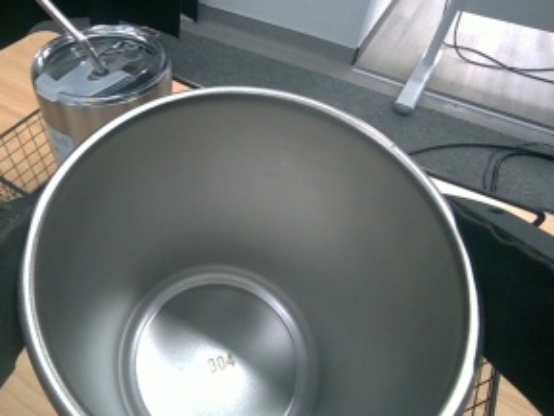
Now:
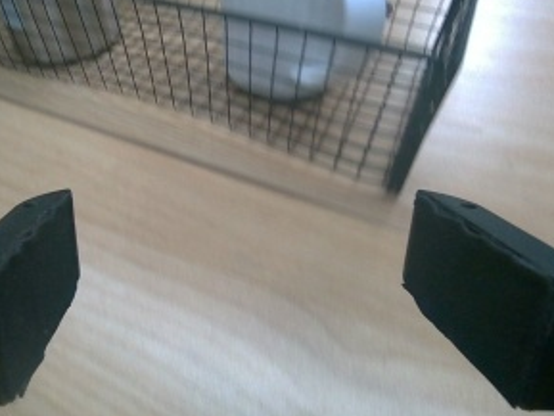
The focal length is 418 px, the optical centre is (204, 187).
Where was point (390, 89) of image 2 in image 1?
hidden
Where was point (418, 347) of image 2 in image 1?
out of view
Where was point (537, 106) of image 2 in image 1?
hidden
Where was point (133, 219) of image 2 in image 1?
out of view
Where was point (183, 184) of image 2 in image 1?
out of view
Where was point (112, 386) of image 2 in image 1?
out of view
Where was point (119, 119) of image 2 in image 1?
hidden
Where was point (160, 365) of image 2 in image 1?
out of view
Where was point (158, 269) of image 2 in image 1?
out of view
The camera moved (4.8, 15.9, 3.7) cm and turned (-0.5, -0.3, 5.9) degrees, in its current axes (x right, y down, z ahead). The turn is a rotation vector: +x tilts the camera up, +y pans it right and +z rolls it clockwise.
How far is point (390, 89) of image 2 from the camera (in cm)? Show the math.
Same point in image 1: hidden, so can't triangulate
Depth by eye ≈ 27.0 cm
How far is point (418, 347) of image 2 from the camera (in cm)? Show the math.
Same point in image 1: out of view, so can't triangulate
Depth by eye ≈ 16.4 cm
